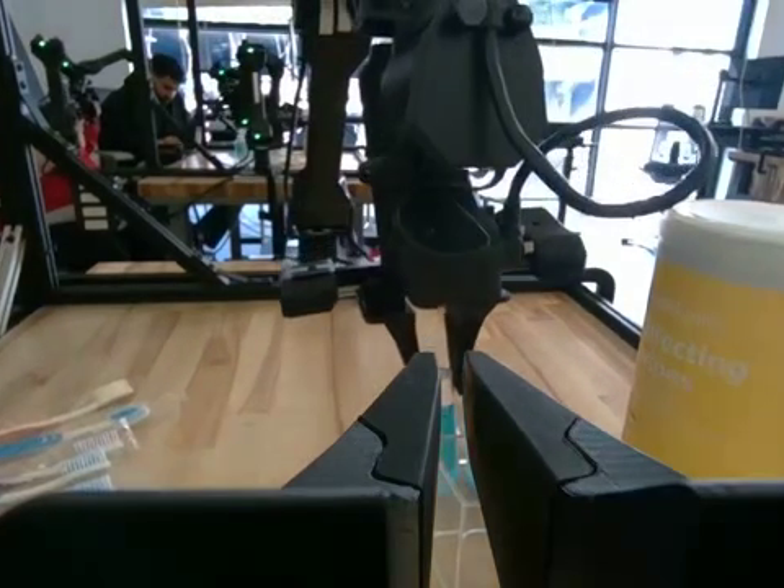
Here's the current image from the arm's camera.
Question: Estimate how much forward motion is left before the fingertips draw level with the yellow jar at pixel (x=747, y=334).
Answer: 0.150m.

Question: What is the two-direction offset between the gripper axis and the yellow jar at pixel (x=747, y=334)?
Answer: 0.164m right and 0.061m down.

